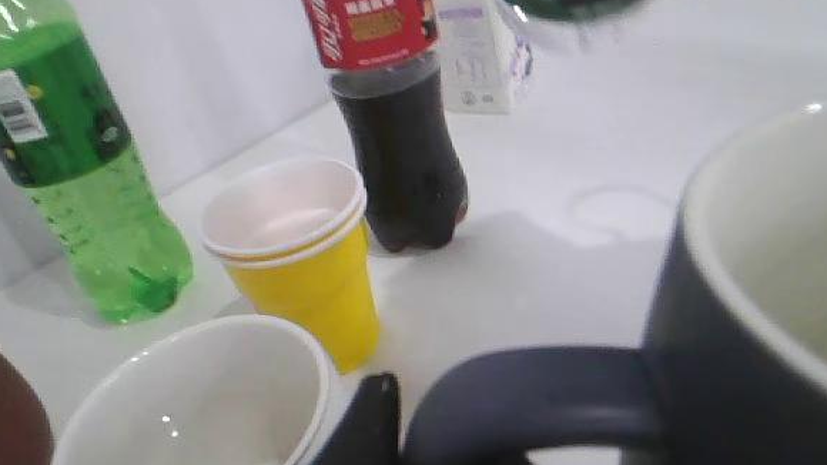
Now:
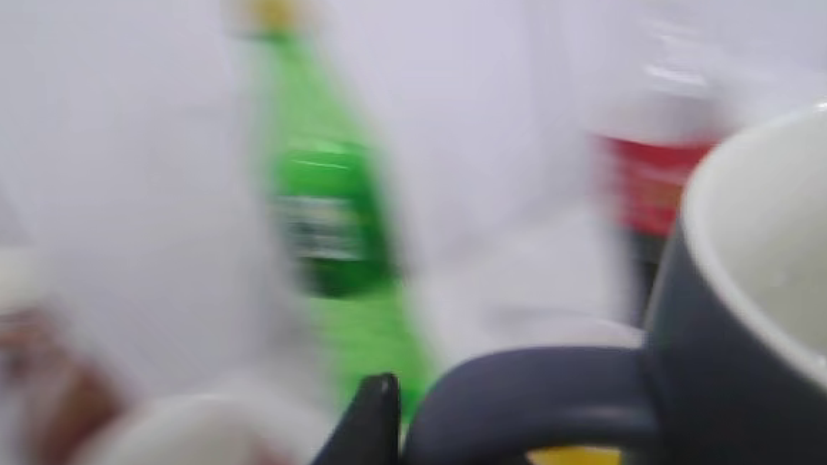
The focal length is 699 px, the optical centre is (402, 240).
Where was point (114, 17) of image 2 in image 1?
out of view
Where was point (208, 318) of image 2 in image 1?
out of view
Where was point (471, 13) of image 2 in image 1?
out of view
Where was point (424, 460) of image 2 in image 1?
on the gripper
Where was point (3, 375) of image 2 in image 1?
out of view
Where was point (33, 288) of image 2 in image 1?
out of view
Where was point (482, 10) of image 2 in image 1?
out of view
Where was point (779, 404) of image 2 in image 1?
on the gripper
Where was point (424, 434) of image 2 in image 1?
on the gripper
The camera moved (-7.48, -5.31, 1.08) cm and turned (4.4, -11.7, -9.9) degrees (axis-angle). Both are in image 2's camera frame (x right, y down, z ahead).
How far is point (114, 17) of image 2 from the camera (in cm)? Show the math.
In image 1: out of view, so can't triangulate
Depth by eye: about 37.2 cm
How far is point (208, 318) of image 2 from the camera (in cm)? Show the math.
In image 1: out of view, so can't triangulate
Depth by eye: about 45.0 cm
